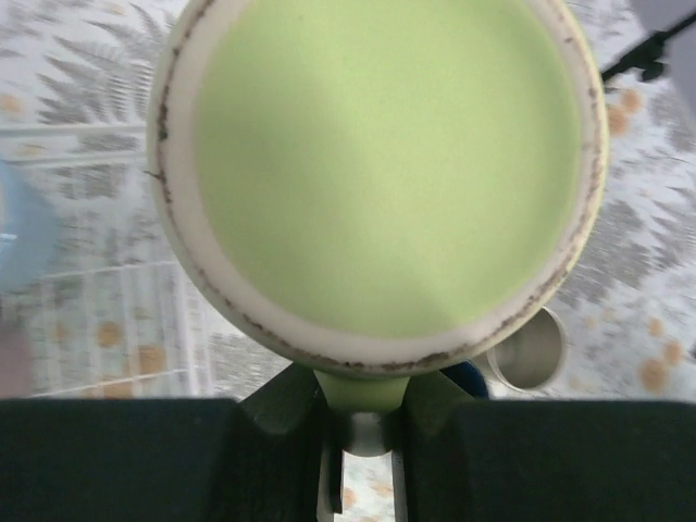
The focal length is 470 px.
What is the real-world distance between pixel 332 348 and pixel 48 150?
43.4cm

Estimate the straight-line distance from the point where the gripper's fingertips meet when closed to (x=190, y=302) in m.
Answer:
0.303

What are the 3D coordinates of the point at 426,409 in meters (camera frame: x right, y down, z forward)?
(0.013, 0.025, 0.077)

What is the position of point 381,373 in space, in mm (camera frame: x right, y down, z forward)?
(5, 16, 68)

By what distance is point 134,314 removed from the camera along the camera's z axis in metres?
0.405

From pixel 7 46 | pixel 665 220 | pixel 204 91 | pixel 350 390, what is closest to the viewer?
pixel 204 91

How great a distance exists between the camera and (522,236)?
6.3cm

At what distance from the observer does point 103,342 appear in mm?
397

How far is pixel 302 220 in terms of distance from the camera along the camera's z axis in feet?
0.205

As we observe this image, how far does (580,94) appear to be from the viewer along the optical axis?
59mm

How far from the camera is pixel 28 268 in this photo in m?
0.305

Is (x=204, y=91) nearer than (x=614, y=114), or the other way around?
(x=204, y=91)

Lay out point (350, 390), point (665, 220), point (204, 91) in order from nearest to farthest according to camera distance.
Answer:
point (204, 91)
point (350, 390)
point (665, 220)

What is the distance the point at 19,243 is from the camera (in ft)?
0.905

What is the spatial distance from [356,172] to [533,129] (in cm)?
2.4

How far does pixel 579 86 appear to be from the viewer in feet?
0.195

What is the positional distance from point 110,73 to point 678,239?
0.643 meters

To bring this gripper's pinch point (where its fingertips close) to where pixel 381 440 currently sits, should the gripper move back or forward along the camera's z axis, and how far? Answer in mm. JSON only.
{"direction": "back", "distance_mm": 54}

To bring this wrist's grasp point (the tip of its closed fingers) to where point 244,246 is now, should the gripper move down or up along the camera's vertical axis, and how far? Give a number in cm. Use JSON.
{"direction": "up", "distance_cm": 2.2}

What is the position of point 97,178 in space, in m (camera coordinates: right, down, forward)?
(-0.215, -0.070, 0.412)

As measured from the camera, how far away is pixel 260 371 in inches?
16.59

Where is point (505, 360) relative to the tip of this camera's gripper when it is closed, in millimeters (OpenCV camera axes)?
(152, 79, 310)

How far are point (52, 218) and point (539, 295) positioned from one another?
0.342 meters

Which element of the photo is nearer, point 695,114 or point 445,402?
point 445,402

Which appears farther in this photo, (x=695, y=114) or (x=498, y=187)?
(x=695, y=114)

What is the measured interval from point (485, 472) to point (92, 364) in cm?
42.8

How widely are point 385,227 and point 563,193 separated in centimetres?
2.5
